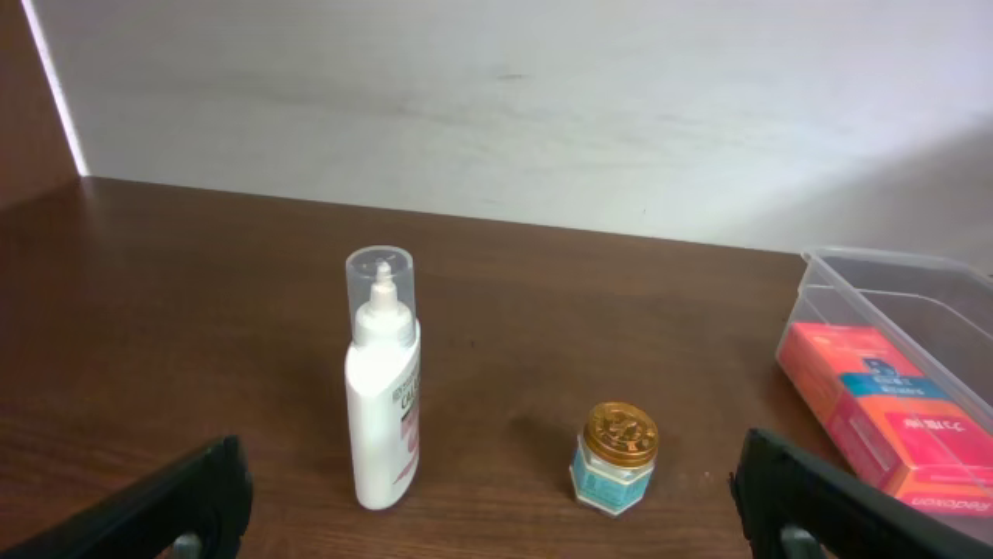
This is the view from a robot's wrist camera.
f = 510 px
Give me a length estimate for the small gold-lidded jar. Roughly 6.0 centimetres.
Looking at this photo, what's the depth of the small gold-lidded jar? Roughly 26.3 centimetres.
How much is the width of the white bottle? Roughly 3.4 centimetres.
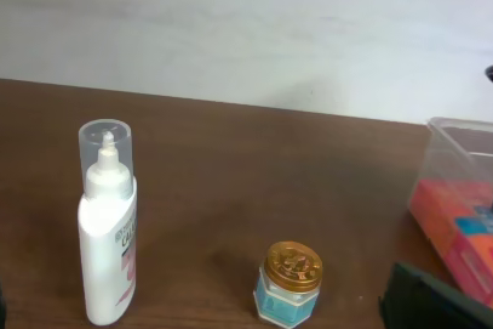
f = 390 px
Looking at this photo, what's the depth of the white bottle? Roughly 22.6 centimetres.
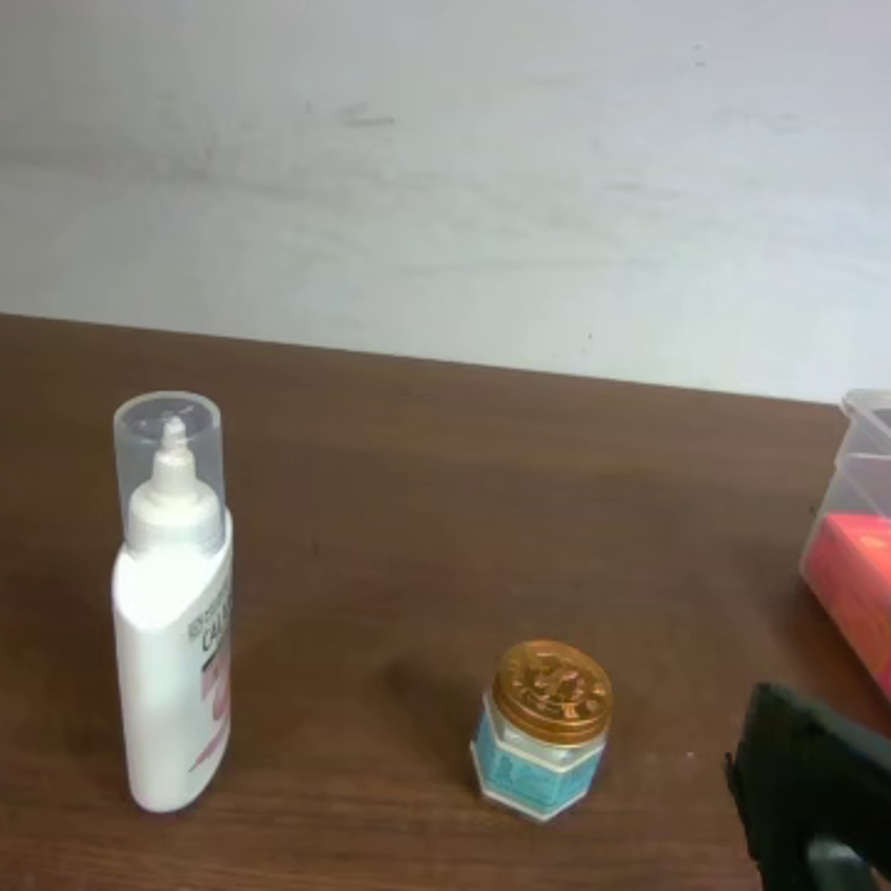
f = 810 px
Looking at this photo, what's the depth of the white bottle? Roughly 22.6 centimetres.
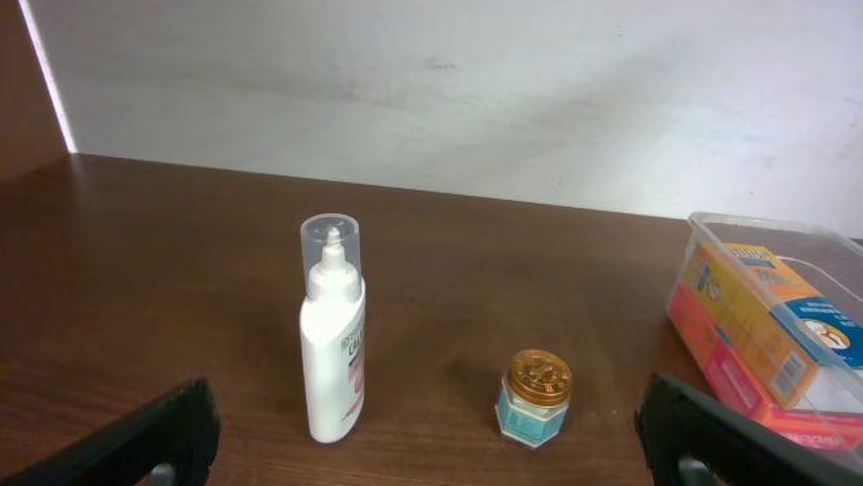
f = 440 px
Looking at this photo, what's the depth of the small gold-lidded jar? Roughly 26.4 centimetres.
